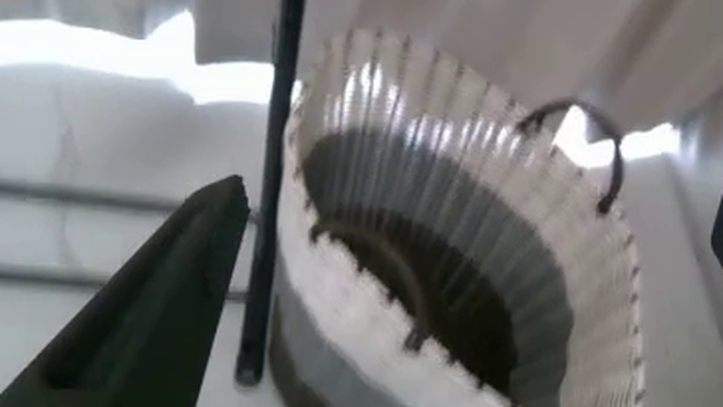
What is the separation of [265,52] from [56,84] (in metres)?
0.352

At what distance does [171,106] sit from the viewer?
1.166 meters

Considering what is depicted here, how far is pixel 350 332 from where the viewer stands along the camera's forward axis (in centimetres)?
63.8

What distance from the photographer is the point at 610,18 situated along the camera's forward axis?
1104 mm

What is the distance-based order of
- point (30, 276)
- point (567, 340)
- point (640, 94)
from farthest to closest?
point (640, 94) > point (30, 276) > point (567, 340)

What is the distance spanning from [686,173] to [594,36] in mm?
401

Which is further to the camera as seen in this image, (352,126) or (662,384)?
(662,384)

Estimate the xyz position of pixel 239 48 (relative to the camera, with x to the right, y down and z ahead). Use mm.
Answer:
(-219, -285, 1213)

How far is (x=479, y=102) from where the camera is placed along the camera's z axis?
0.777m

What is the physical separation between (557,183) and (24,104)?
0.871 metres

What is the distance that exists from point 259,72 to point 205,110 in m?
0.129

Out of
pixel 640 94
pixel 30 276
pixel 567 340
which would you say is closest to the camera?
pixel 567 340

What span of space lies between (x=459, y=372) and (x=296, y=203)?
0.216m

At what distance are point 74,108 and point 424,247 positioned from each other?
0.638 meters

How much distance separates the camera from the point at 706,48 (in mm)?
1154

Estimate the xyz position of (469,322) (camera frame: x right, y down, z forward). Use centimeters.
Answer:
(15.7, 17.0, 91.2)

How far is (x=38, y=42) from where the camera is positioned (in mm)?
1166

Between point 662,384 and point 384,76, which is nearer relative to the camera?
point 384,76

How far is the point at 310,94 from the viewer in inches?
28.20

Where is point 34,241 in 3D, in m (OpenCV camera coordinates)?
(-0.483, 0.056, 1.015)

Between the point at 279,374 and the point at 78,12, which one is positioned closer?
the point at 279,374

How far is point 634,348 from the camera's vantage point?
631mm

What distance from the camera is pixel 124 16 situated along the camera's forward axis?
1.172m
